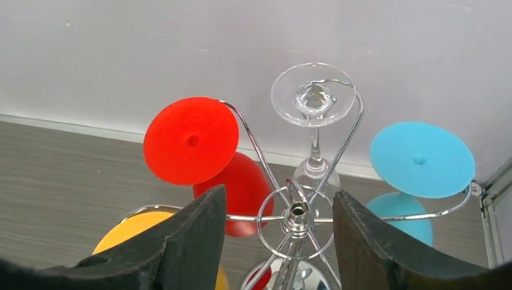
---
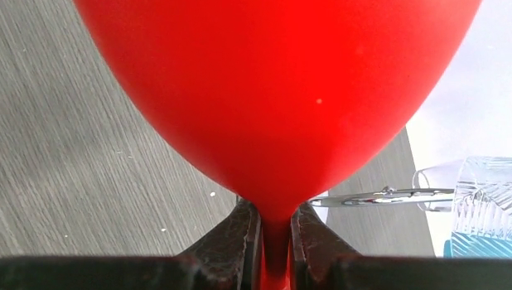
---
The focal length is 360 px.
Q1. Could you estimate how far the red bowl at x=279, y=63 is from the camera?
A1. 7.0 centimeters.

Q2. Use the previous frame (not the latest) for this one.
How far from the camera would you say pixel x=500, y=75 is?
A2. 44.2 centimeters.

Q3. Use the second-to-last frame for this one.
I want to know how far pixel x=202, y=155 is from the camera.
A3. 27.3 centimeters.

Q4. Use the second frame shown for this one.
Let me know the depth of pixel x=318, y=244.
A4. 8.8 centimeters.

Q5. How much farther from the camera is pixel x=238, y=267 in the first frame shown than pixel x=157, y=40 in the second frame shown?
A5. 48.0 centimeters.

